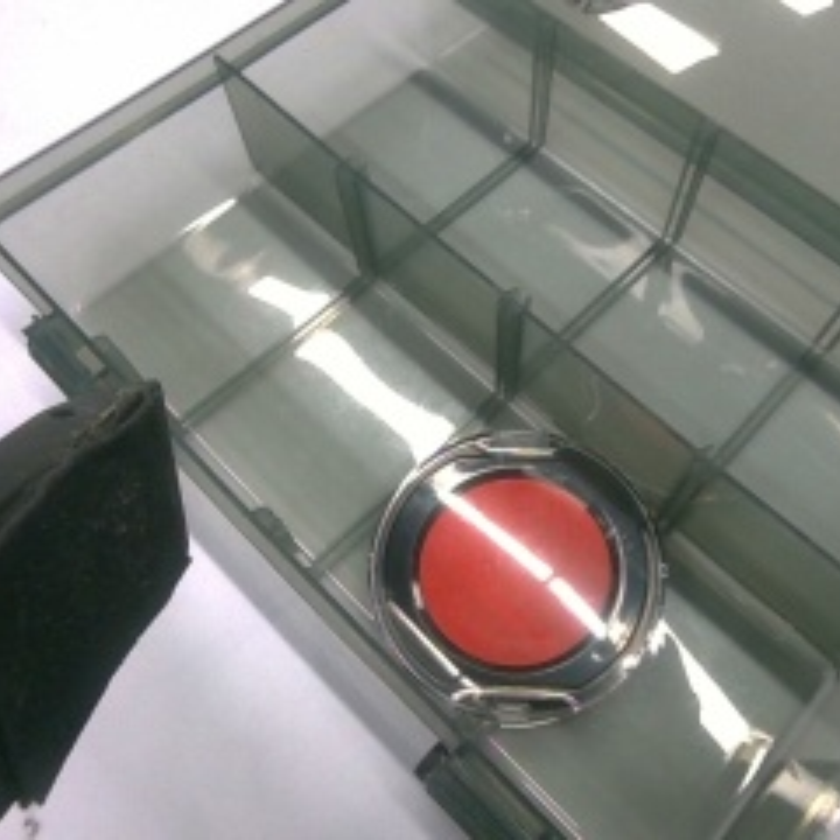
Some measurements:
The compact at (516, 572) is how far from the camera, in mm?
162 millimetres
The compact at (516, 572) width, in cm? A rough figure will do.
6 centimetres
